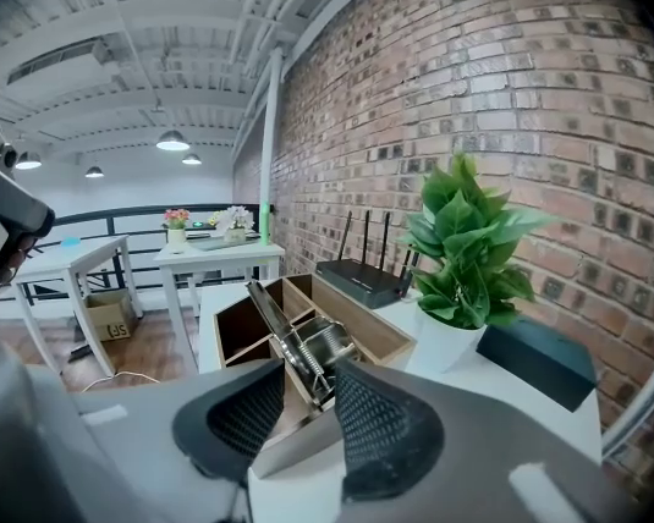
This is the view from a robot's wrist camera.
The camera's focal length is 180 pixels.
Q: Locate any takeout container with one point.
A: I can't see the takeout container here.
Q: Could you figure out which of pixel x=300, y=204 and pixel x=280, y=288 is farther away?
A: pixel x=300, y=204
